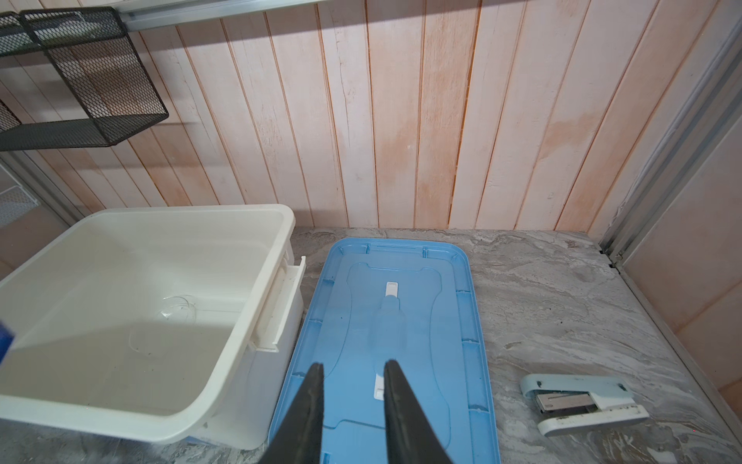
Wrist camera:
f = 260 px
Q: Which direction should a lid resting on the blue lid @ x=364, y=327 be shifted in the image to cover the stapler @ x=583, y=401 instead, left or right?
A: right
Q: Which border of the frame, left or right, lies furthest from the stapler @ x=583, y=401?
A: left
